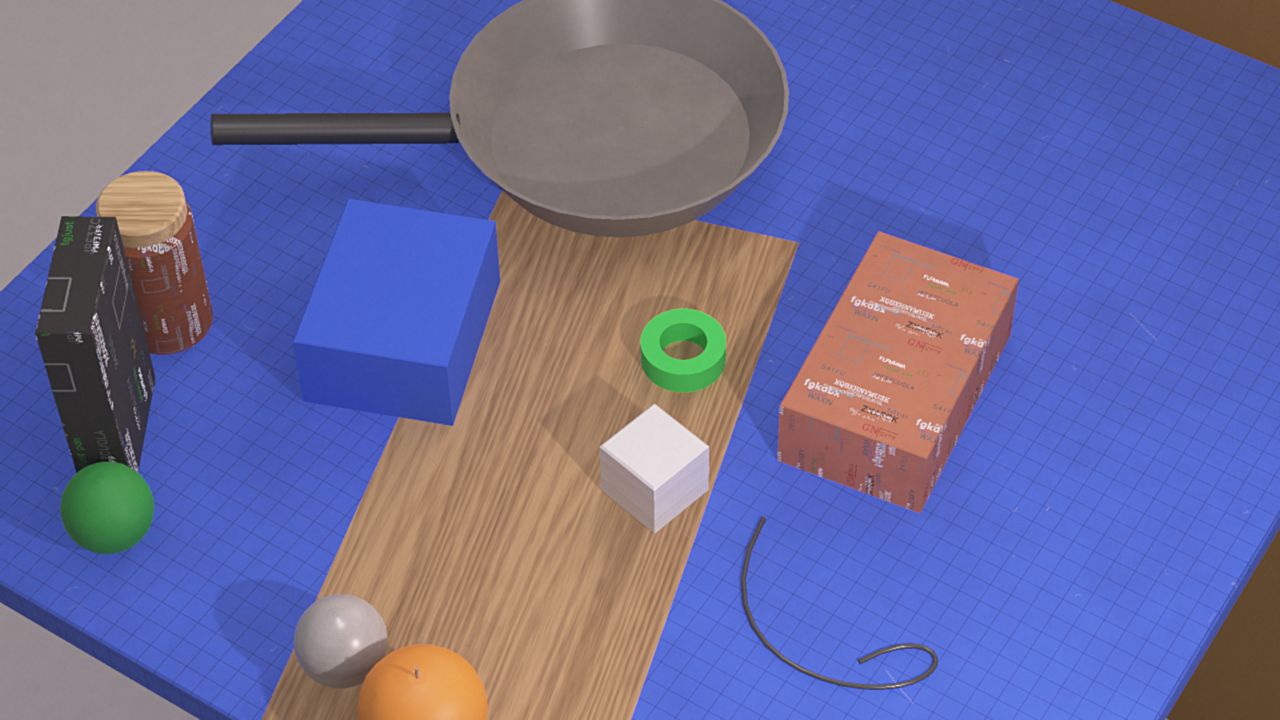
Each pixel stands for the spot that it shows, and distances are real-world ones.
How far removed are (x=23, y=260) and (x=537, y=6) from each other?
4.062 ft

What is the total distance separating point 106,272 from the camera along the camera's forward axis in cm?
161.9

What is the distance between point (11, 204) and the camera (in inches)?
120.01

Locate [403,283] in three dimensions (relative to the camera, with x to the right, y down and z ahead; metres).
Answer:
(-0.155, -0.050, 1.734)

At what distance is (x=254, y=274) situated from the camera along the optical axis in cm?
182.5

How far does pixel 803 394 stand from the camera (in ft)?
5.502

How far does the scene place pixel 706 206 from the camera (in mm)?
1824

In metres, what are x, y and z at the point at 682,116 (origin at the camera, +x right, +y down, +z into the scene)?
(0.031, -0.176, 1.910)

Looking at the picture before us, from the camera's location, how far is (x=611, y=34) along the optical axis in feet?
6.416

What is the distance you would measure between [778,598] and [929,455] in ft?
0.426

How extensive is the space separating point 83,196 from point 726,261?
1420mm

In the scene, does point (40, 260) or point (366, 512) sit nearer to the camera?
point (366, 512)

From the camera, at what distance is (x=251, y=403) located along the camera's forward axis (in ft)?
5.753

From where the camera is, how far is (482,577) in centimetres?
166.3

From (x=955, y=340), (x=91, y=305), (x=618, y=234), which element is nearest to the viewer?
(x=91, y=305)

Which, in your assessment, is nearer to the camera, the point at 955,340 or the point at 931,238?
the point at 955,340

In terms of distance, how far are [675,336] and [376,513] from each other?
0.784ft
